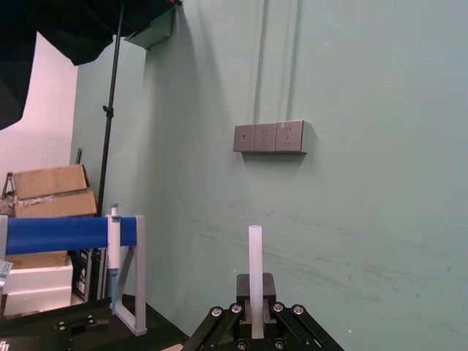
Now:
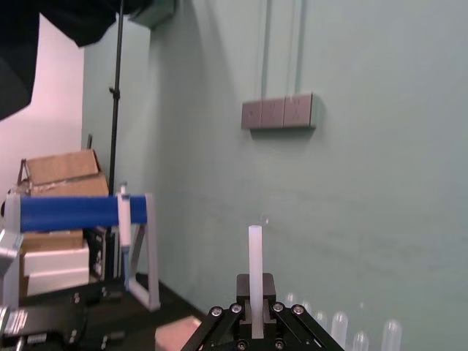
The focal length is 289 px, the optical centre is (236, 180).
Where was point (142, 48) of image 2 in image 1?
[137, 67]
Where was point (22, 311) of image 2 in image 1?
[3, 342]
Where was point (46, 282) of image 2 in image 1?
[25, 301]
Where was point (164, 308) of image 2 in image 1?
[151, 332]
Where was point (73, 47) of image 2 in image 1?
[68, 64]
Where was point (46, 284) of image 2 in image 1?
[25, 303]
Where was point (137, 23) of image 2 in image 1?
[133, 43]
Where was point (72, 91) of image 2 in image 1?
[64, 105]
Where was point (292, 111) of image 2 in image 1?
[284, 137]
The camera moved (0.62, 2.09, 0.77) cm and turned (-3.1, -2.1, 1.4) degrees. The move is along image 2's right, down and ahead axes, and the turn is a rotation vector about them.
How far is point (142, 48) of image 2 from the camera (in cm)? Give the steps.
Same point in image 1: (137, 67)
Lens distortion: small
Without the rotation = (137, 67) rotated by (3.1, 2.1, -1.4) degrees = (144, 52)
Parallax in y = 52 - 48 = 4 px, too small to triangulate
Depth by eye ≈ 153.6 cm
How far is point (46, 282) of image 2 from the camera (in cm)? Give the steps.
Same point in image 1: (25, 301)
Lens distortion: small
Without the rotation = (25, 301) rotated by (3.1, 2.1, -1.4) degrees = (48, 285)
Parallax in y = 285 - 282 = 3 px, too small to triangulate
Depth by eye ≈ 152.3 cm
